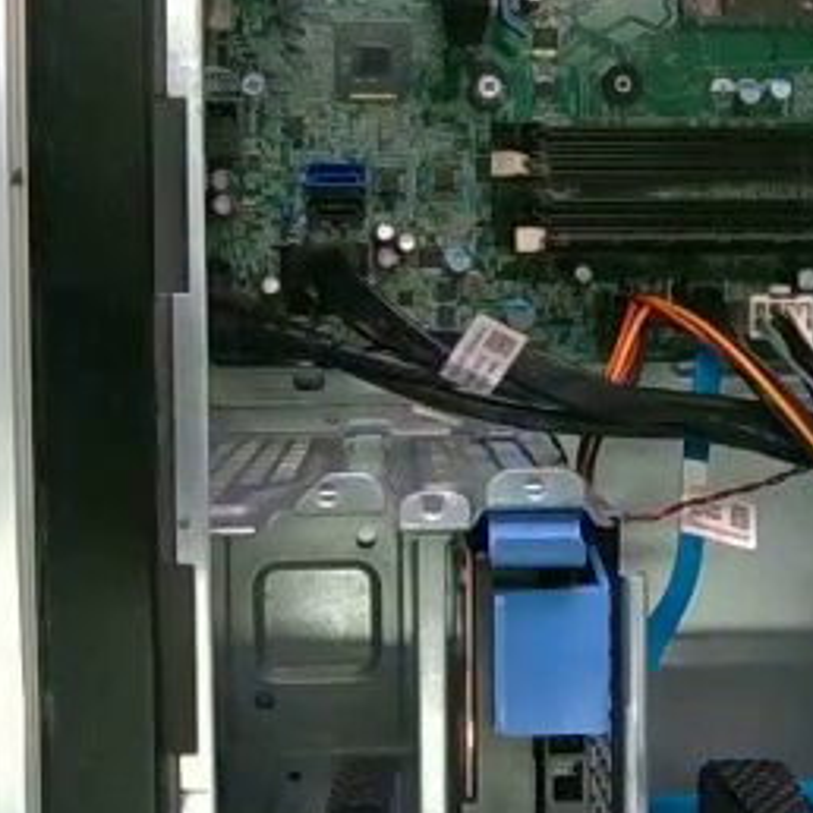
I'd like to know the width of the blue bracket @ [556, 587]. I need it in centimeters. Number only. 2.0
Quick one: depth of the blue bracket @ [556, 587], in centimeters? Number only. 22.3
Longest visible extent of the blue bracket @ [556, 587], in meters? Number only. 0.040
